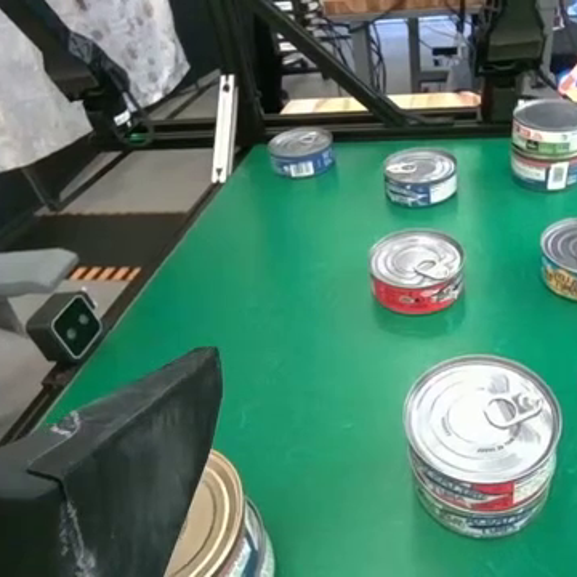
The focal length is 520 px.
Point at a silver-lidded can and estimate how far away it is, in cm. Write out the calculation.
Position in the image: (419, 167)
Opposite edges: (385, 177), (455, 177)
Size in the image = 455 − 385 = 70 px
Physical size ≈ 8.0 cm
Distance = focal length × physical size / size in the image = 520 × 8.0 / 70 = 59.4 cm
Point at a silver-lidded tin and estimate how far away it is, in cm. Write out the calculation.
Position in the image: (483, 417)
Opposite edges: (472, 357), (498, 512)
Size in the image = √((498 − 472)² + (512 − 357)²) = 157 px
Physical size ≈ 9.0 cm
Distance = focal length × physical size / size in the image = 520 × 9.0 / 157 = 29.8 cm
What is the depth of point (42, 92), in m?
2.39
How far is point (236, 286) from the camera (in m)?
0.52
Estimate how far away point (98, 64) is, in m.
0.79
